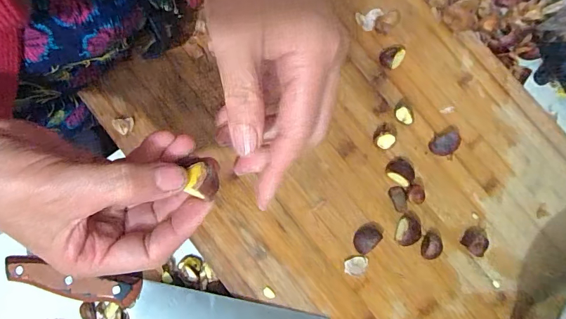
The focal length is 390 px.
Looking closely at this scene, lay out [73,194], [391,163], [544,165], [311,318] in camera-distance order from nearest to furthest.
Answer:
[73,194] < [311,318] < [391,163] < [544,165]

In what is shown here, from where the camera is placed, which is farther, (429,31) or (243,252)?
(429,31)

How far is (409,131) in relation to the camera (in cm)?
43.4

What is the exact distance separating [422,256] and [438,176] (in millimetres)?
84

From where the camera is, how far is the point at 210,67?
16.02 inches

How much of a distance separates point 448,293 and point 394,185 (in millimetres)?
115

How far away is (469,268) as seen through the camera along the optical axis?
1.370 feet

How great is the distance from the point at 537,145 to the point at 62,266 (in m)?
0.474

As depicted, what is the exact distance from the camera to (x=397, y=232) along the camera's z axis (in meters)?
0.404

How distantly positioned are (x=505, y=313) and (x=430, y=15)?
31.4cm

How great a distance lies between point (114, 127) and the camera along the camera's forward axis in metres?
0.370

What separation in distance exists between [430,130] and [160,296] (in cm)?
31.9

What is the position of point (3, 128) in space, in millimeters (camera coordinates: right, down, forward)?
(-147, -17, 186)

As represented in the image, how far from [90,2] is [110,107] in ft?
0.478

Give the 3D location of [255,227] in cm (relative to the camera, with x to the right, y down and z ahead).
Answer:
(-2.9, 6.6, 38.0)

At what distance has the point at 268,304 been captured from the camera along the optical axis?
36.8 cm

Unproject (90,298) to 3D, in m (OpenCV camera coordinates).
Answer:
(-0.173, 0.124, 0.322)

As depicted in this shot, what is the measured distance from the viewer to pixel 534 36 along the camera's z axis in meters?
0.505

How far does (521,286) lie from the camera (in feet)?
1.384

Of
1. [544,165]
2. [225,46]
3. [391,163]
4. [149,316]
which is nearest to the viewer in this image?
[225,46]

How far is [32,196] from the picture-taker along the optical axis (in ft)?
0.538

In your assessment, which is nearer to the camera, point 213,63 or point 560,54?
point 213,63
